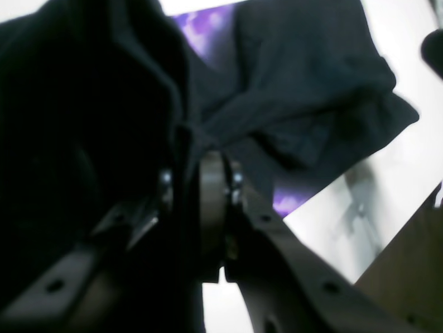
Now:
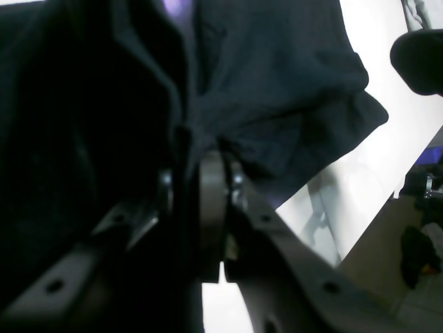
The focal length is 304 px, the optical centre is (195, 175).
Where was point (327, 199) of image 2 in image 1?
[364, 191]
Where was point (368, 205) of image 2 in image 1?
[406, 202]
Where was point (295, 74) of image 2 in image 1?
[325, 76]
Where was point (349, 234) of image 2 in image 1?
[388, 227]
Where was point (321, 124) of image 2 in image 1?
[351, 122]
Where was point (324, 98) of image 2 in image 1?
[354, 98]
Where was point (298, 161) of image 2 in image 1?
[331, 155]
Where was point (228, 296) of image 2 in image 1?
hidden
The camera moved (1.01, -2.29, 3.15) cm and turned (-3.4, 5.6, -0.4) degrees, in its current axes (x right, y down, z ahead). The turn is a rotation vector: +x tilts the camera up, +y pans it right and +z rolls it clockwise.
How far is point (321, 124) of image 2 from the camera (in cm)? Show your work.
Match in image 1: (351, 122)
Lens distortion: small
Corrected for the turn = (351, 122) rotated by (3.4, -5.6, 0.4) degrees = (317, 107)
Parallax in y = 107 - 124 = -17 px
Pixels from centre = 107 - 175 = -68 px
Depth = (focal length · move down - pixels from centre · move ahead) / parallax = (304 · (-2.29) - (-68) · 3.15) / (-17) = (-696.16 - (-214.2)) / (-17) = -481.96 / (-17) = 28.4 cm
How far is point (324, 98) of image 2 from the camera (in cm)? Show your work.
Match in image 1: (354, 98)
Lens distortion: small
Corrected for the turn = (354, 98) rotated by (3.4, -5.6, 0.4) degrees = (321, 83)
Parallax in y = 83 - 98 = -15 px
Pixels from centre = 83 - 175 = -92 px
Depth = (focal length · move down - pixels from centre · move ahead) / parallax = (304 · (-2.29) - (-92) · 3.15) / (-15) = (-696.16 - (-289.8)) / (-15) = -406.36 / (-15) = 27.1 cm
